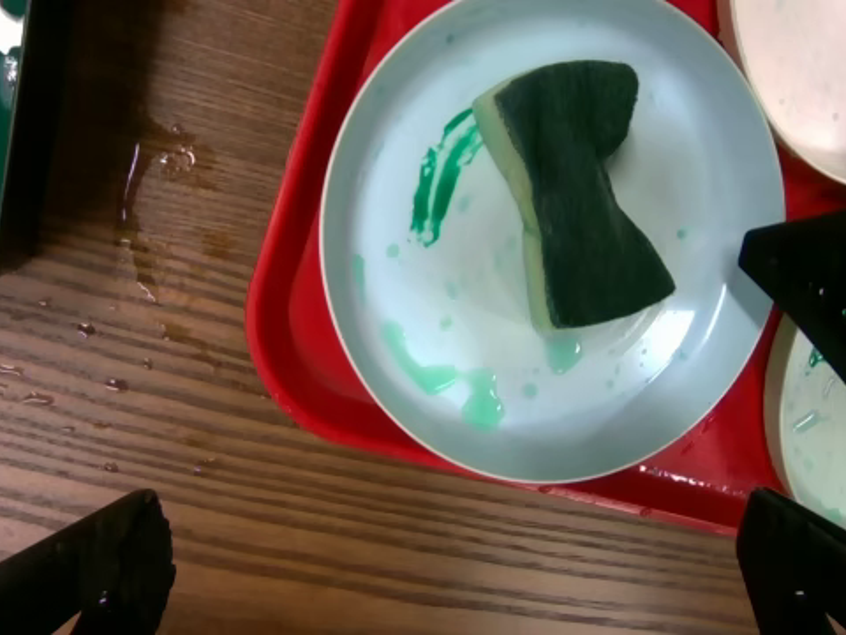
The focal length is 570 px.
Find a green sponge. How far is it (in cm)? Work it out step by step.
Position in the image: (554, 115)
Opposite edges: (548, 68), (618, 315)
Size in pixels = sqrt((618 - 548)**2 + (315 - 68)**2) = 257 px
Actual size ~ 8.7 cm
Depth = focal length * actual size / size in pixels = 570 * 8.7 / 257 = 19.3 cm
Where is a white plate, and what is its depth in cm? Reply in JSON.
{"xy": [448, 351], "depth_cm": 22.4}
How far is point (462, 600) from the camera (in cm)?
24.4
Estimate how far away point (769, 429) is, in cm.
26.4
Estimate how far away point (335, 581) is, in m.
0.229
